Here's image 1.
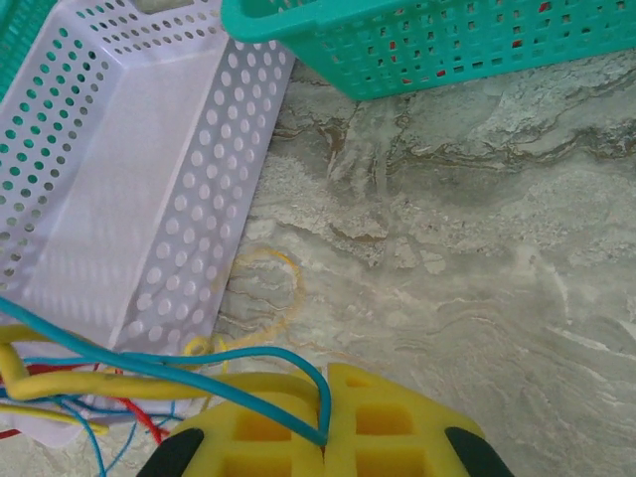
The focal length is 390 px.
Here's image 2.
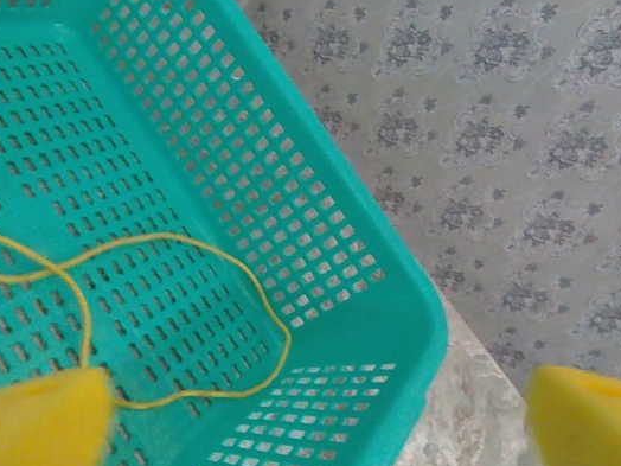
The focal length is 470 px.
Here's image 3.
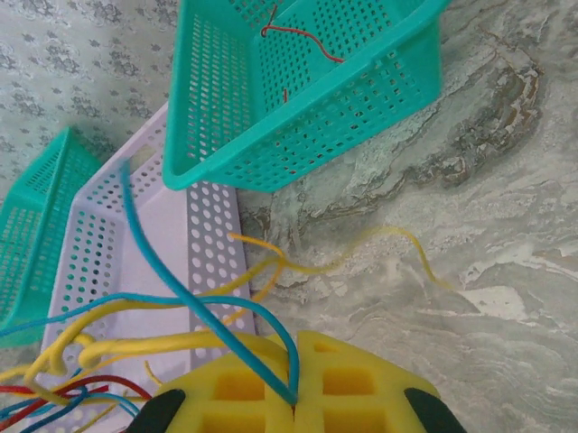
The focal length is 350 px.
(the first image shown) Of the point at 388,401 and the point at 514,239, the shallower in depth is the point at 388,401.
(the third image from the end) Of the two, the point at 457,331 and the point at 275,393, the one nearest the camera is the point at 275,393.
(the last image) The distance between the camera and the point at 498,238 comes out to 8.8 inches.
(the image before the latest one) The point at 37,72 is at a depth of 11.4 inches.
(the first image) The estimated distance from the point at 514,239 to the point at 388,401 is 6.5 inches.
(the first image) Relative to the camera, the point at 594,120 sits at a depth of 8.3 inches.
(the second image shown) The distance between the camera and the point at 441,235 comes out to 20.7 inches.
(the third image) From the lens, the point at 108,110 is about 24.4 inches away.
